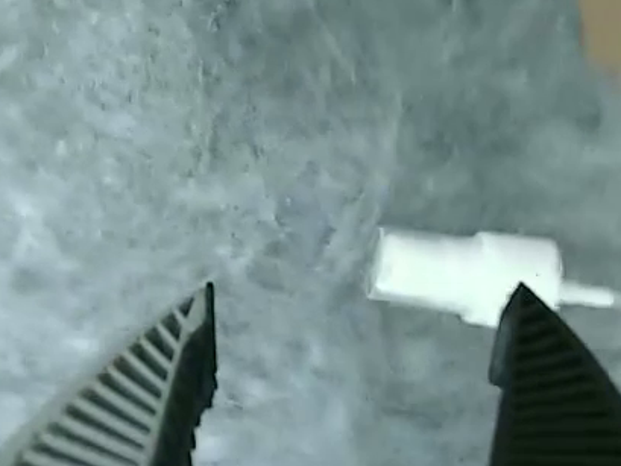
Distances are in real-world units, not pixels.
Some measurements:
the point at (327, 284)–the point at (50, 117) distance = 8 centimeters
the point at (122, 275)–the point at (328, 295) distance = 5 centimeters
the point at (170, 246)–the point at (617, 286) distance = 11 centimeters
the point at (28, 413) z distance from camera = 18 centimeters
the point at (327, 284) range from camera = 17 centimeters
